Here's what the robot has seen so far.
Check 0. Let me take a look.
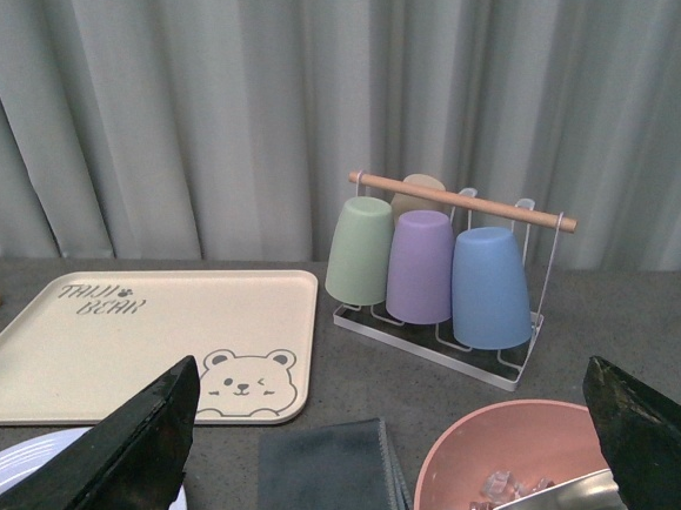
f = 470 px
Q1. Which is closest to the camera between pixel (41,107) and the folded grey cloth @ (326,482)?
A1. I'd say the folded grey cloth @ (326,482).

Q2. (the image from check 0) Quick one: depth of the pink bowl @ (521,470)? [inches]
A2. Close to 14.2 inches.

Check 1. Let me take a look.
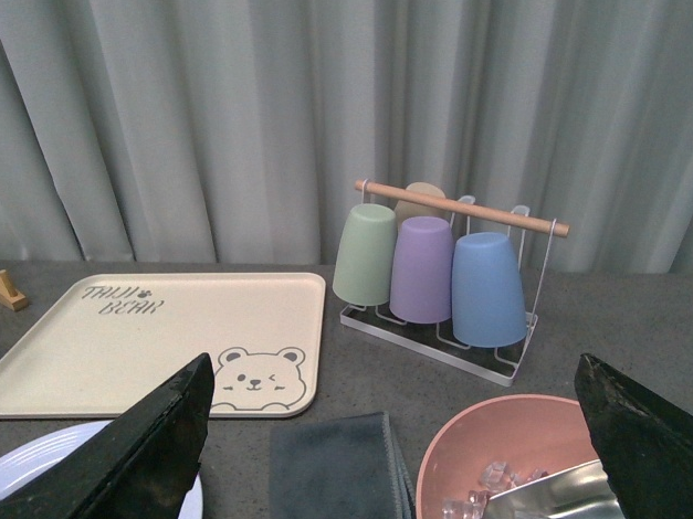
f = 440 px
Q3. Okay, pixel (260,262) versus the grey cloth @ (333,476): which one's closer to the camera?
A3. The closer one is the grey cloth @ (333,476).

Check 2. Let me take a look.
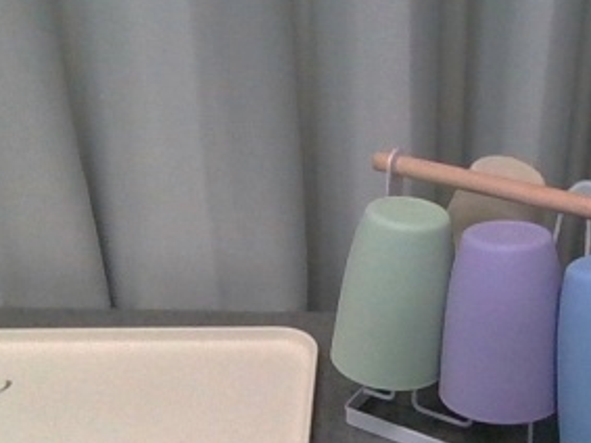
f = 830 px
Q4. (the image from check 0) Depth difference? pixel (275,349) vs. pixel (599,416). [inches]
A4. Just about 17.8 inches.

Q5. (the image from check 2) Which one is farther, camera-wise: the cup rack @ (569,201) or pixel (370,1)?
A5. Pixel (370,1) is the farther one.

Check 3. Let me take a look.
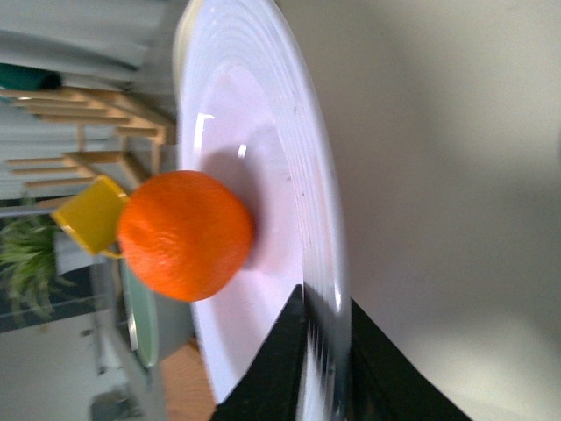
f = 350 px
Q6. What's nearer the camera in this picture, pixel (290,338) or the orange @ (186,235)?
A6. It's pixel (290,338).

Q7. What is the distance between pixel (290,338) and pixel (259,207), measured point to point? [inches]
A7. 4.5 inches

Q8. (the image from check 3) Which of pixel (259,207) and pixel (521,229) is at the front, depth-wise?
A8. Looks like pixel (521,229).

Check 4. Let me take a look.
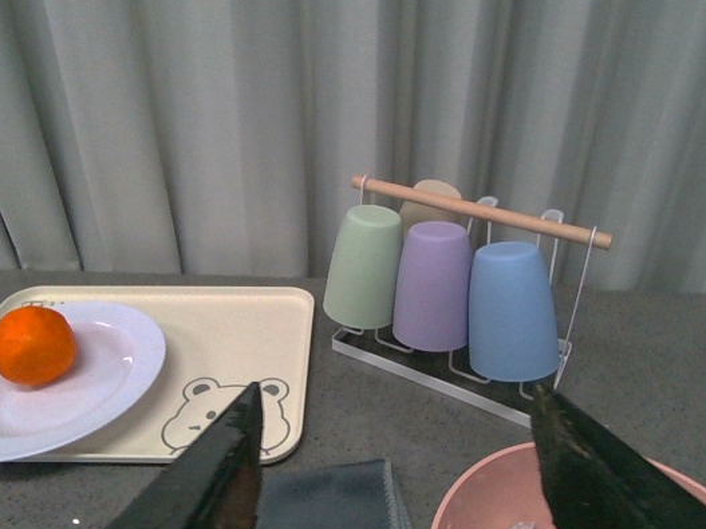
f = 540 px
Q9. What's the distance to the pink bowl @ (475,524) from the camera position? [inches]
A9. Looks like 13.3 inches.

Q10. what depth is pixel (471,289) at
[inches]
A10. Estimated at 18.3 inches.

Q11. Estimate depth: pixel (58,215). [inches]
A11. It's 27.5 inches away.

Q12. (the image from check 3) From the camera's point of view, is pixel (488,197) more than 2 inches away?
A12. Yes.

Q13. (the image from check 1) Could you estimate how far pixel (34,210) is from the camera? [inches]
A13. Roughly 27.5 inches.

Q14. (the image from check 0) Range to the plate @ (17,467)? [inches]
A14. Maybe 15.4 inches.

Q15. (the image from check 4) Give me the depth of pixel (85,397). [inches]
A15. I'd say 20.3 inches.

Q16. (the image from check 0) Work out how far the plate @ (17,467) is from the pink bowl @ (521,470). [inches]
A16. Roughly 16.4 inches in a straight line.

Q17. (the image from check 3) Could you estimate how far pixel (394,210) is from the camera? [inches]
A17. The depth is 4.8 inches.

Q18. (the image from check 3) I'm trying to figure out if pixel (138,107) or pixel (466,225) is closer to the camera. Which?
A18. Pixel (466,225) is in front.

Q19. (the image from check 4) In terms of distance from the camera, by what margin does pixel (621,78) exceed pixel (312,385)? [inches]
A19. The gap is 3.6 inches.

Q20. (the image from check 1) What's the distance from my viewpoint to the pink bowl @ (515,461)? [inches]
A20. The depth is 14.1 inches.

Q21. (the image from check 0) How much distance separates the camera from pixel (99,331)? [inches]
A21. The depth is 23.0 inches.

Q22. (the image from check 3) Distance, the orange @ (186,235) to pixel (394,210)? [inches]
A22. Best guess: 3.5 inches.

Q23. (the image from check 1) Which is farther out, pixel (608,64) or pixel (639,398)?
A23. Farther: pixel (608,64)

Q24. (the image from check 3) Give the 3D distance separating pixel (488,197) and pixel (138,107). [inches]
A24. ~16.7 inches

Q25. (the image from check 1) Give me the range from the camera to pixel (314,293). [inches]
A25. I'd say 25.7 inches.

